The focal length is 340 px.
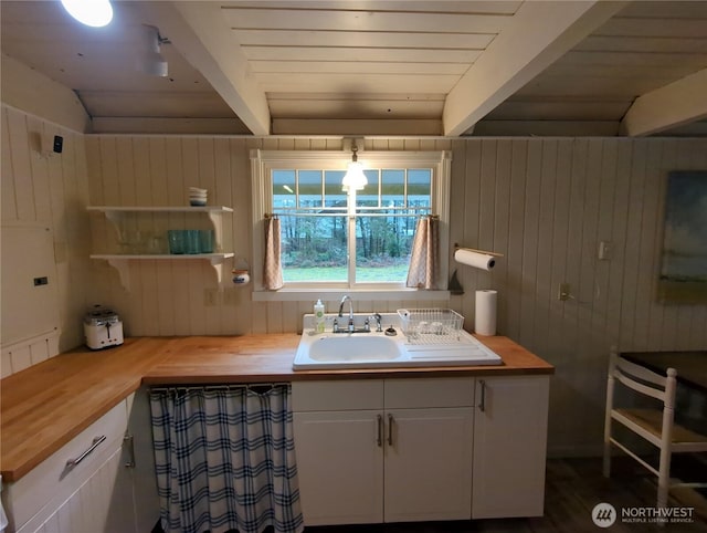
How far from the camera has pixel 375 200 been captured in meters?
2.19

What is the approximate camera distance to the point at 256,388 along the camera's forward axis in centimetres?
165

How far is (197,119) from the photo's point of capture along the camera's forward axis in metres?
2.07

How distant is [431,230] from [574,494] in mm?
1738

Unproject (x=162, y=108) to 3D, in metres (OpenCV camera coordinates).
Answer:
(-1.13, -0.94, 2.01)

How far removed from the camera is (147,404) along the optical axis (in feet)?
5.26

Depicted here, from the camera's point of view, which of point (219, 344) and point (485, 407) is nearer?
point (485, 407)

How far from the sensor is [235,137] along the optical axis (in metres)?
2.07

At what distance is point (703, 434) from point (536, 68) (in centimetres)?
251

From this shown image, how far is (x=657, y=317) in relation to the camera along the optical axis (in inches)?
87.7

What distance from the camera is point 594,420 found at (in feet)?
7.46

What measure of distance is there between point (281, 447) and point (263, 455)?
0.11 m

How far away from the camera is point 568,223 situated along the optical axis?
2.16m

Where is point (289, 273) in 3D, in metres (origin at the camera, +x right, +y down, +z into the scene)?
(-0.42, 0.05, 2.23)

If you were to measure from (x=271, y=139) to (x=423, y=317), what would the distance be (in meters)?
1.46

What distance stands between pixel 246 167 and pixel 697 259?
9.61 ft

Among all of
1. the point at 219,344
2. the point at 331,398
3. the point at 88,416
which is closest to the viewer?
the point at 88,416

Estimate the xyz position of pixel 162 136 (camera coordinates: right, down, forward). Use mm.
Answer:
(-1144, -779, 2031)

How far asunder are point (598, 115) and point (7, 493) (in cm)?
320

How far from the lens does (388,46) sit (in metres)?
1.46

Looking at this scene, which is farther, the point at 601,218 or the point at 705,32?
the point at 601,218

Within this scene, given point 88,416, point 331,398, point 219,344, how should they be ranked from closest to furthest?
point 88,416, point 331,398, point 219,344

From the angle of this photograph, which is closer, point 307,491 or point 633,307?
point 307,491
